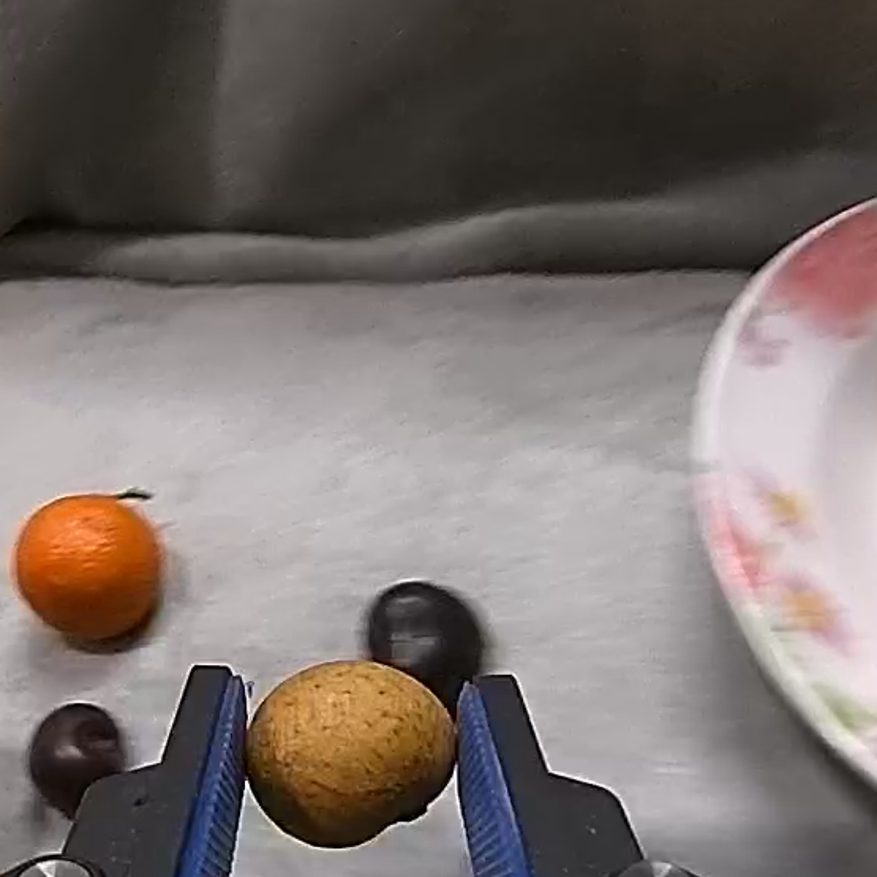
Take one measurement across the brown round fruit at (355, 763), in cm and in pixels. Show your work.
Real span ≈ 2.2 cm
Edges: (308, 669), (388, 827)
Span in the image = √((388 − 308)² + (827 − 669)²) = 177 px
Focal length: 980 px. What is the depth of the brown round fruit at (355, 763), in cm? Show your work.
Depth = focal length × real span ÷ span in the image = 980 × 2.2 ÷ 177 = 12.2 cm
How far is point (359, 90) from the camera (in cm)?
26.7
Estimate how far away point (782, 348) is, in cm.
19.7
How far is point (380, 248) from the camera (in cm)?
31.0
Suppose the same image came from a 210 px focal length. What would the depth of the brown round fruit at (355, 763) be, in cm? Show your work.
Depth = focal length × real span ÷ span in the image = 210 × 2.2 ÷ 177 = 2.6 cm
